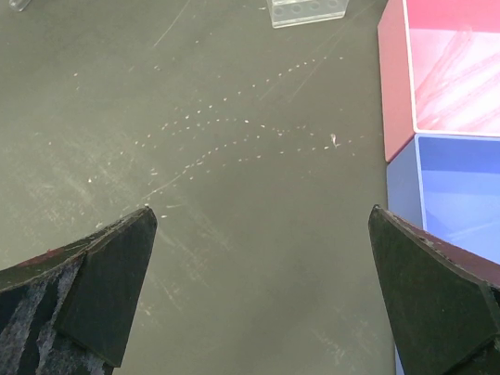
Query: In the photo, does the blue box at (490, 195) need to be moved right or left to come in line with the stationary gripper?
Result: left
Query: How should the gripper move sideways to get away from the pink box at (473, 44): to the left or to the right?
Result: left
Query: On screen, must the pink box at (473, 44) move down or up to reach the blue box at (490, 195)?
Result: down
